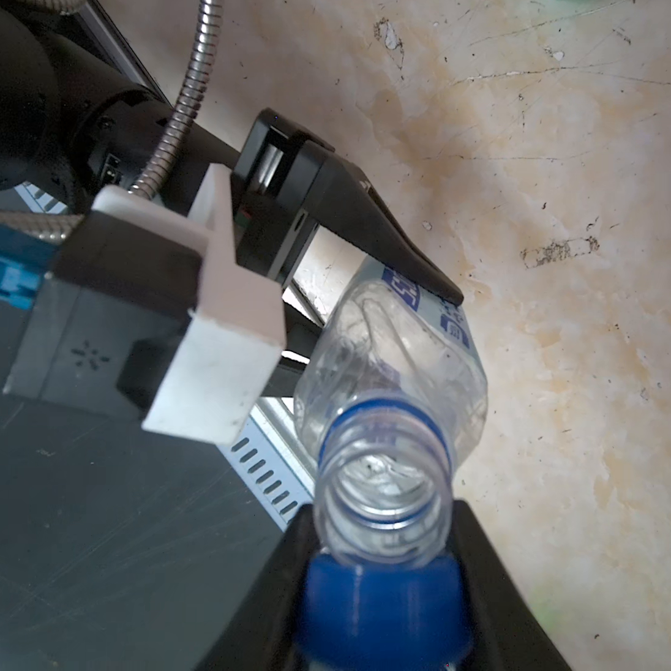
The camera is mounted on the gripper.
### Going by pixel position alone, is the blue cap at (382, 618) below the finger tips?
yes

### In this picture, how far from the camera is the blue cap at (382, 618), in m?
0.066

